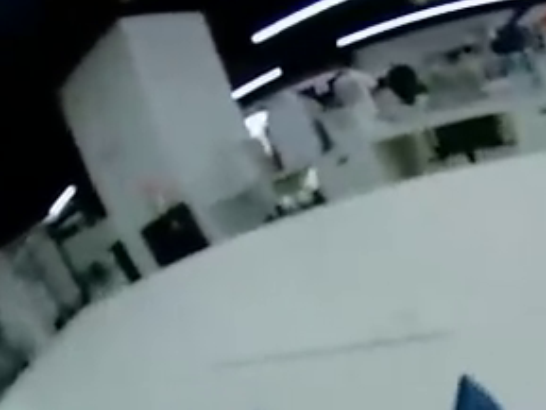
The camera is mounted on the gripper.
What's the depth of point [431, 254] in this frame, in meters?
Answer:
0.483 m
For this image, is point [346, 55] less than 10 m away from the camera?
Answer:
yes
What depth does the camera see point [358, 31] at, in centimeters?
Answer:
616.9 cm
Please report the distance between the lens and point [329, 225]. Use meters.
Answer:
0.850 m
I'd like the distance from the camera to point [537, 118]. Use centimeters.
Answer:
175.6 cm
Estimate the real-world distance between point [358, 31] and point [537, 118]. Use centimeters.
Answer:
503.5 cm
